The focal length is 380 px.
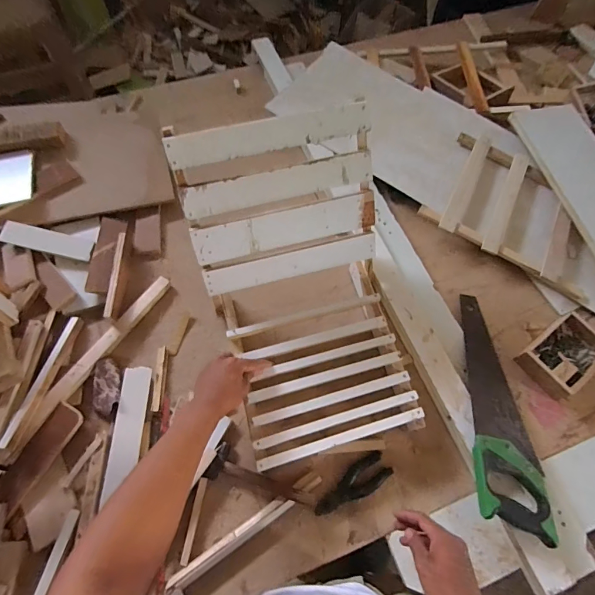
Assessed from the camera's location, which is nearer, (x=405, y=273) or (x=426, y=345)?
(x=426, y=345)

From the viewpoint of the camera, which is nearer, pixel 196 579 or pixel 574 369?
pixel 196 579

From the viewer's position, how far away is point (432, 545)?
53.0 centimetres

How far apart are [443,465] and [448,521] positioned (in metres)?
0.091

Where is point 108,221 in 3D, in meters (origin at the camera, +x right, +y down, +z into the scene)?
(-0.415, -0.167, 0.836)

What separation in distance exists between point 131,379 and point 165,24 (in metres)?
2.391

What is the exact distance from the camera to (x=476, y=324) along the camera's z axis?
785mm

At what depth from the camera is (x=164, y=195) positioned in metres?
0.876

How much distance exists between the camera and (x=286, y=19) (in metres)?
2.297

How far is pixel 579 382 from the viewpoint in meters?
0.704

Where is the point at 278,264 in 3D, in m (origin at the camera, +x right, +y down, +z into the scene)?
(-0.036, -0.062, 0.710)

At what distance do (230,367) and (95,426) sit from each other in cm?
28.6

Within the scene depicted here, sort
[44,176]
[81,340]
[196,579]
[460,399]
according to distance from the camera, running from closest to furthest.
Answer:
1. [196,579]
2. [460,399]
3. [81,340]
4. [44,176]

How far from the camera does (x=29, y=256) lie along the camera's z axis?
781 millimetres

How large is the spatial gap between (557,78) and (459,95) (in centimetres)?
33.9

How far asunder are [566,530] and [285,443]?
471 mm

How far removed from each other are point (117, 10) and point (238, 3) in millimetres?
686

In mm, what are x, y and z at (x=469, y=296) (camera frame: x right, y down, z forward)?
(370, -2, 819)

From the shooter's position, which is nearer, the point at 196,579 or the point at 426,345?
the point at 196,579

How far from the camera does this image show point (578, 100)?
100.6 cm

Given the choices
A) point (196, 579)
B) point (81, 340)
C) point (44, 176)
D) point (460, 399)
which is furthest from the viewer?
point (44, 176)

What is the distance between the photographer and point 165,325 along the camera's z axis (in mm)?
763

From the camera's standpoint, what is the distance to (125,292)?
2.577 ft
